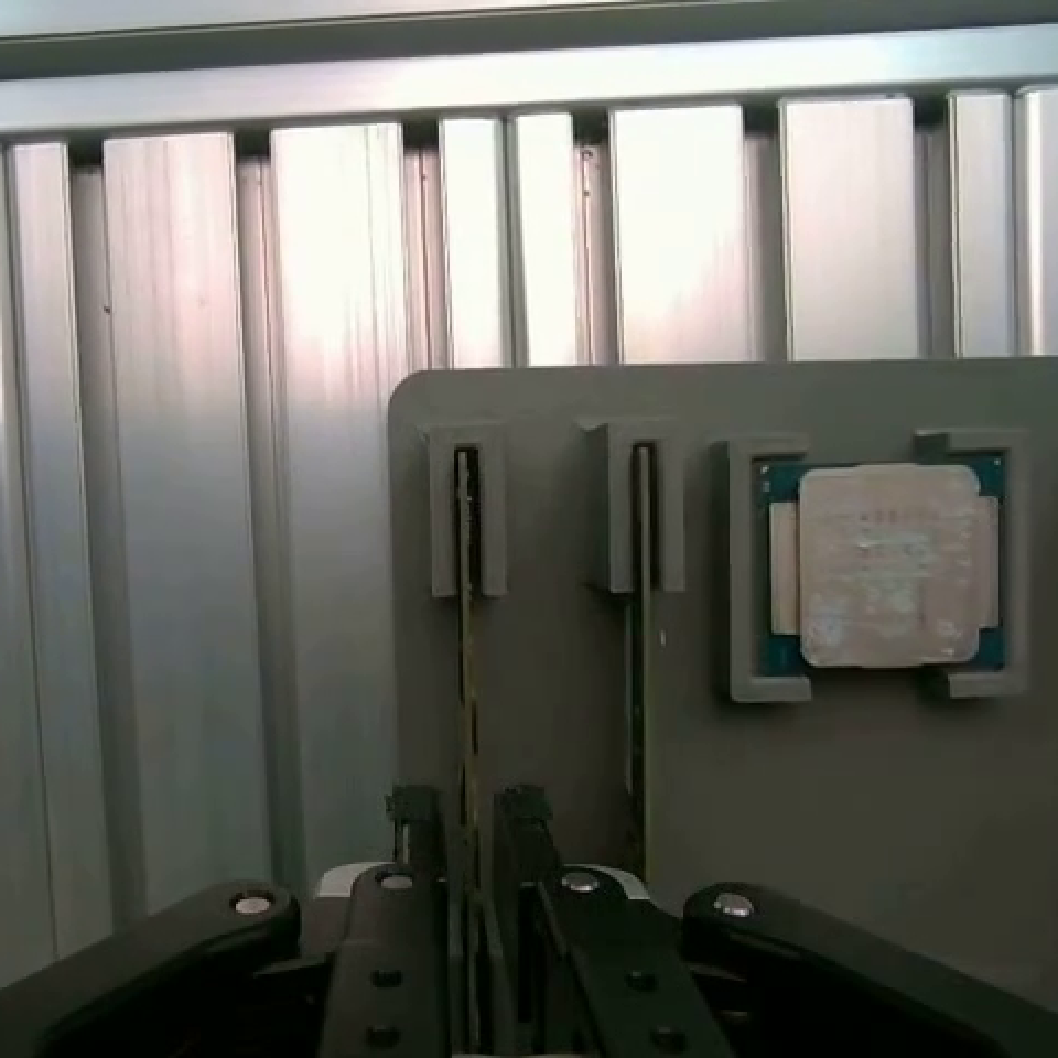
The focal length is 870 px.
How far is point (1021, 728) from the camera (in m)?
0.20
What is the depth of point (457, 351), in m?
0.20
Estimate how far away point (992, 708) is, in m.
0.20
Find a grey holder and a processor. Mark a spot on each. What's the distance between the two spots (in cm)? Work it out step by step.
Grey holder: pixel (558, 728), depth ≈ 19.9 cm
Processor: pixel (884, 565), depth ≈ 18.3 cm
Offset across the image ≈ 7.7 cm
Depth offset = 19.9 - 18.3 = 1.6 cm
Straight-line distance = sqrt(offset across the image^2 + depth offset^2) = sqrt(7.7^2 + 1.6^2) = 7.9 cm
